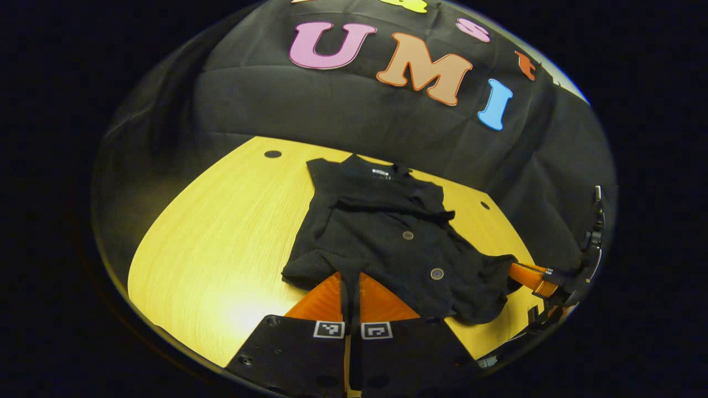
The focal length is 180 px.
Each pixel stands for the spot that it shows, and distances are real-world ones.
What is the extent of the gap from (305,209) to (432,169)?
59.3 cm

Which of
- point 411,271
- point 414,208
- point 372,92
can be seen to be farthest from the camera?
point 372,92

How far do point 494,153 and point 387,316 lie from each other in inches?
33.05

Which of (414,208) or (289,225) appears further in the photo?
(414,208)

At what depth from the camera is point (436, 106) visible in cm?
49.8

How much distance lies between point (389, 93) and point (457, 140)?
1.106 ft

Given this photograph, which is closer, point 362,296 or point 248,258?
point 362,296

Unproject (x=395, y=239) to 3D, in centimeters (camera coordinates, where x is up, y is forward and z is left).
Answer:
(-7.0, 26.9, -6.6)

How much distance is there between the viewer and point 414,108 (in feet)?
1.720

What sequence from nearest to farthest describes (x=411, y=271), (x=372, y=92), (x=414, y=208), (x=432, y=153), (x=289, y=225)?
(x=411, y=271), (x=289, y=225), (x=414, y=208), (x=372, y=92), (x=432, y=153)

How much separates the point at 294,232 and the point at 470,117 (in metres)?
0.727

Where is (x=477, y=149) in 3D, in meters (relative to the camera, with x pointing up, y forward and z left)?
(0.249, 0.577, -0.521)

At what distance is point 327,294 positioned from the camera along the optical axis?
10.1cm

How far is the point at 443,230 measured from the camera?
1.027 feet

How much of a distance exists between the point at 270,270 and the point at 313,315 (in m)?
0.151

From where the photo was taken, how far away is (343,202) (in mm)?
300

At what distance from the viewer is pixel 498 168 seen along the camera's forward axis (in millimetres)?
612

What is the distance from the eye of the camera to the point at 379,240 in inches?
10.20

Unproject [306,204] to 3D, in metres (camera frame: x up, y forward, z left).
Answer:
(-0.006, 0.312, 0.088)

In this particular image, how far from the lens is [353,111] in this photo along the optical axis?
0.542m

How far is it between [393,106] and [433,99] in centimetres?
15.6

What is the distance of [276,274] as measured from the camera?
192 mm

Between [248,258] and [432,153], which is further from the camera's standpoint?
[432,153]
